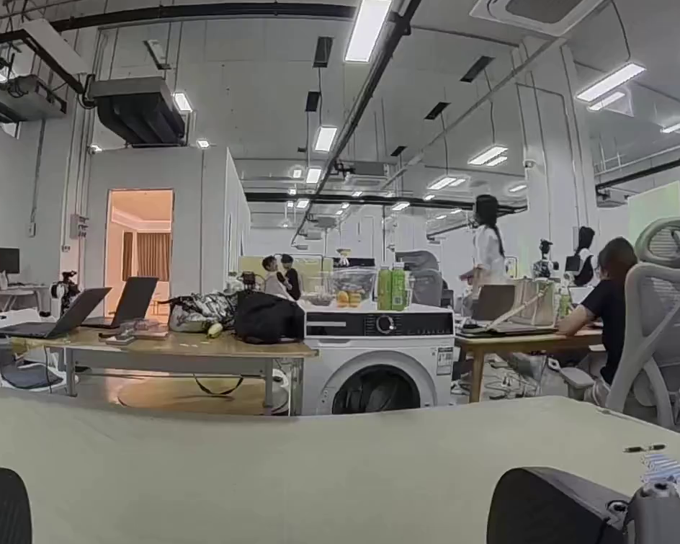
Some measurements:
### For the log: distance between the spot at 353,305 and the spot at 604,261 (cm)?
114.2 cm.

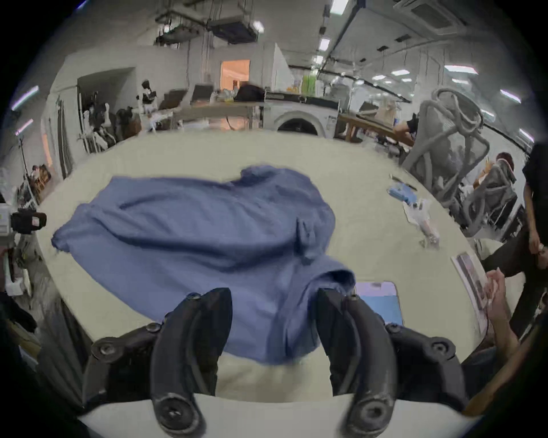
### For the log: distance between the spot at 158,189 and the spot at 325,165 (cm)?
48.5 cm.

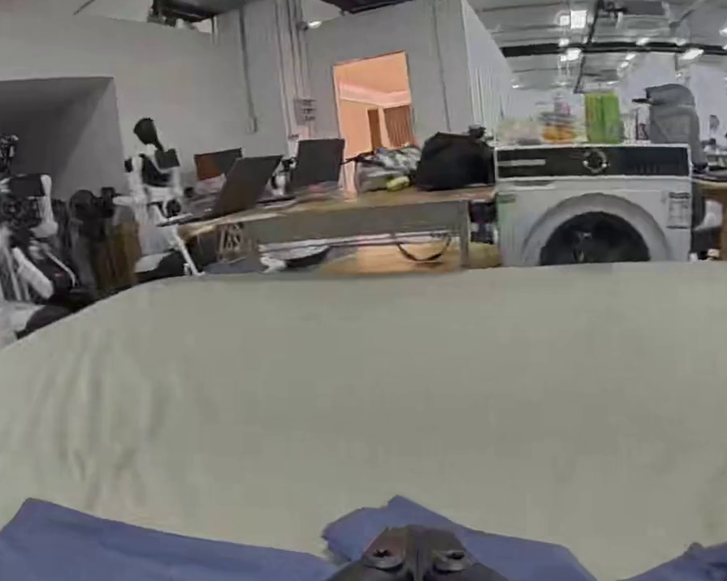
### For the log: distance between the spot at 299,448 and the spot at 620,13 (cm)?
891.9 cm.

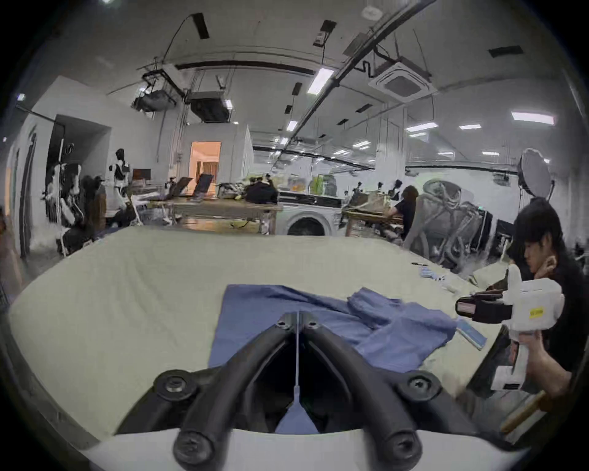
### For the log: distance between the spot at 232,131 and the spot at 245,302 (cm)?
648.3 cm.

